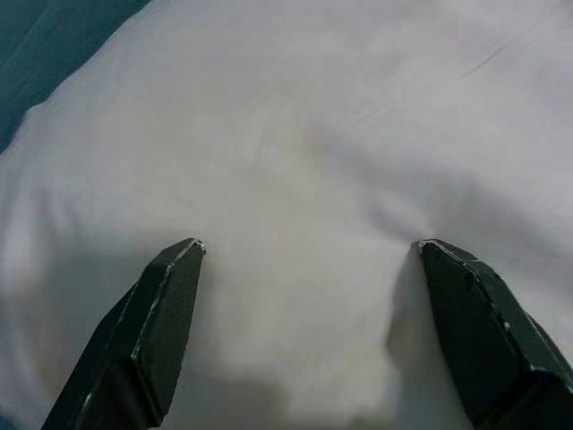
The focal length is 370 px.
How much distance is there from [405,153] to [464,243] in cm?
3.1

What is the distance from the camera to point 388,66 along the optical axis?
0.117 meters

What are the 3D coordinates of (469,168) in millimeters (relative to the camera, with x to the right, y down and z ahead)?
(51, -13, 102)

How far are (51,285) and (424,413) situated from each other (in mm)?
119

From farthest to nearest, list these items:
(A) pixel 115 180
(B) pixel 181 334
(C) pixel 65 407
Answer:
(A) pixel 115 180 > (B) pixel 181 334 > (C) pixel 65 407

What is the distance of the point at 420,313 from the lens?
103 millimetres

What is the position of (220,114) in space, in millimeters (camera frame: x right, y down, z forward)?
(-24, -34, 125)

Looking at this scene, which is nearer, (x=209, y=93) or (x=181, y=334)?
(x=181, y=334)

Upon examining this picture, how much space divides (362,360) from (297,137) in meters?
0.069

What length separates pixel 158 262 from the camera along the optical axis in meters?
0.088

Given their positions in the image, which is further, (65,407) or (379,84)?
(379,84)

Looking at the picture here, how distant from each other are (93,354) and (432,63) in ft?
0.393

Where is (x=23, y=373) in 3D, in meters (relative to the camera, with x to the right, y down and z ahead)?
(-0.083, 0.050, 0.114)

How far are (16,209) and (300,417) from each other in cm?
11.9

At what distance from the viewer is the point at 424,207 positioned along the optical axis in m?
0.107

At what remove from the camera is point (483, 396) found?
0.075m

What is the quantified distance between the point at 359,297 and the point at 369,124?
0.052 m

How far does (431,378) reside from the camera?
9.8 centimetres

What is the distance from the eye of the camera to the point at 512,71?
0.110 m

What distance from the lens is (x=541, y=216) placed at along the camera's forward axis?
0.318 ft

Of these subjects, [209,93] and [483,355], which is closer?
[483,355]

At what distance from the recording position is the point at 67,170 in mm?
128

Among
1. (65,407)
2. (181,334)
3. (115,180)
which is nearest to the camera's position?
(65,407)
